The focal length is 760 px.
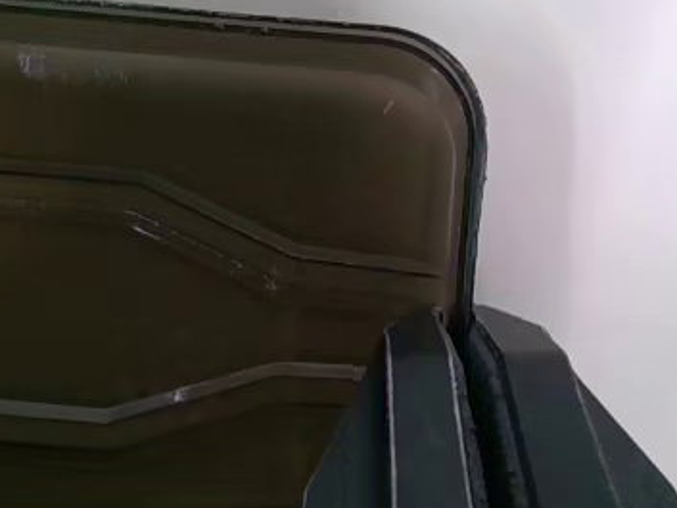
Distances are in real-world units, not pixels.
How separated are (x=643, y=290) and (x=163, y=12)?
0.256 ft

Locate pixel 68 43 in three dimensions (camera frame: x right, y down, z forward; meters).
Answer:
(-0.036, -0.028, 0.101)

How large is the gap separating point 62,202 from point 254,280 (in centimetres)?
2.8

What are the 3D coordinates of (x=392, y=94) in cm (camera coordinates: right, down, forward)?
(0.7, -2.1, 9.9)

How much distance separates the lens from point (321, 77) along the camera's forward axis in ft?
0.325

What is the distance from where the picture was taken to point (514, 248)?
0.110 m

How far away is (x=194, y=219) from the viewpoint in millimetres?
100

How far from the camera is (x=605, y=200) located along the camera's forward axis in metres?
0.112

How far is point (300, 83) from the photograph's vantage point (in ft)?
0.325

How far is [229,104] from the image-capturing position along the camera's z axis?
100mm

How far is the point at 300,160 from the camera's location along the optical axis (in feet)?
0.327

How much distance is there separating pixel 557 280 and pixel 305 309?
3.8 cm

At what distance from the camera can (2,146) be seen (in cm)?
10.2

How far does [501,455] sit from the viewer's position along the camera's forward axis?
0.214 ft

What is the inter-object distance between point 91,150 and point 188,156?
0.043 feet

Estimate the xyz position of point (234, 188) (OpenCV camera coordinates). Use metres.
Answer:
(-0.014, -0.008, 0.100)

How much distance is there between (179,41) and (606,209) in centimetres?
6.5

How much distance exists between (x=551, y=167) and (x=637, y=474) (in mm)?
58
